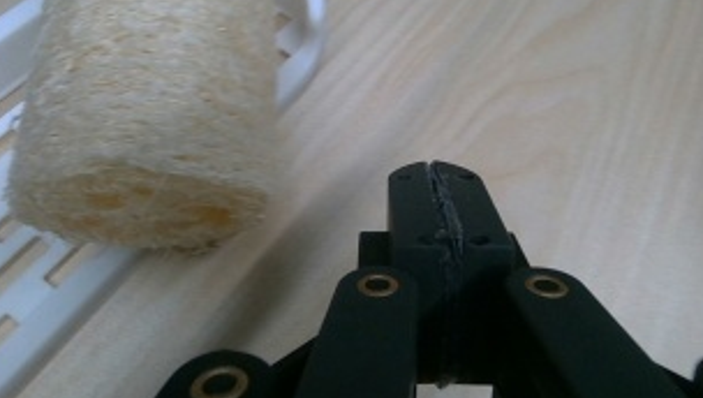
* **farther one between the spot at (132, 42) and the spot at (107, 276):** The spot at (107, 276).
* **depth at the spot at (172, 31):** 0.09 m.
* **farther from viewpoint the spot at (542, 248) vs the spot at (230, 35):** The spot at (542, 248).
